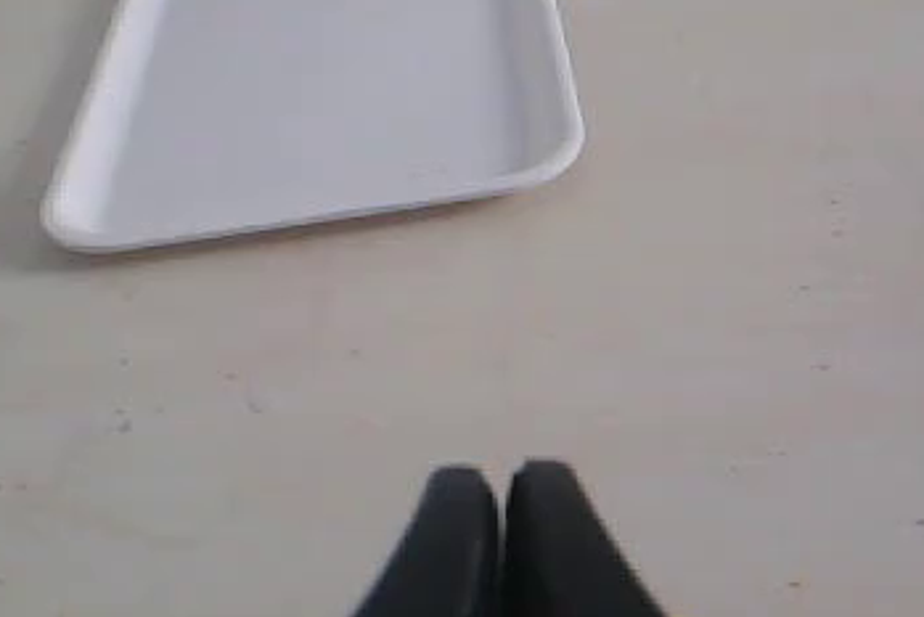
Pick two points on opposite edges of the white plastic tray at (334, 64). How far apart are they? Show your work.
Physical size ≈ 19.4 cm
Edges: (82, 101), (559, 31)
Size in the image = √((559 − 82)² + (101 − 31)²) = 482 px
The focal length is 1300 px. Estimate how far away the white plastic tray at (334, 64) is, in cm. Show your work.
Distance from the camera = focal length × physical size ÷ size in the image = 1300 × 19.4 ÷ 482 = 52.3 cm
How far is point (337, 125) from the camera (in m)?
0.503
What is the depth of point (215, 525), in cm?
35.2
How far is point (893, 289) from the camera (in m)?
0.393
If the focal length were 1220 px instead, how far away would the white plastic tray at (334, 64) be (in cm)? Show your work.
Distance from the camera = focal length × physical size ÷ size in the image = 1220 × 19.4 ÷ 482 = 49.1 cm
